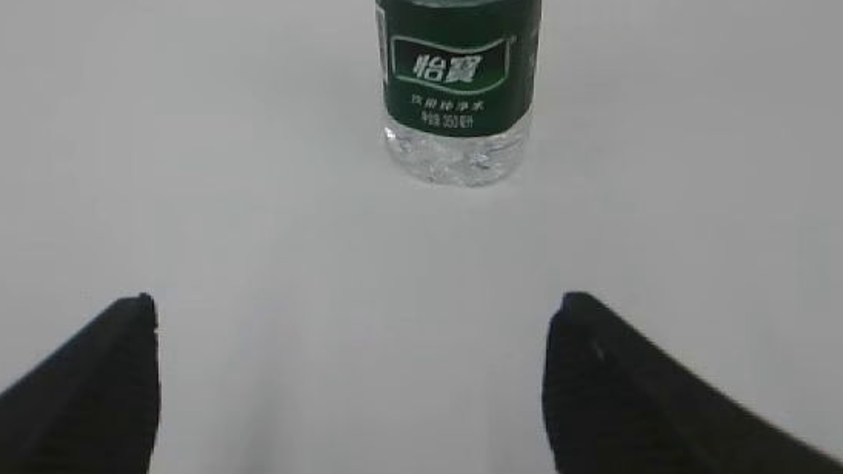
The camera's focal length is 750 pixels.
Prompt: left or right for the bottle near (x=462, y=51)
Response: Right.

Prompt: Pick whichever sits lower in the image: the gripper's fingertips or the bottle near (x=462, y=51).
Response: The gripper's fingertips.

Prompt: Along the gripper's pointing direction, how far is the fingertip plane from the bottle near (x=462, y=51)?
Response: 14.7 centimeters.

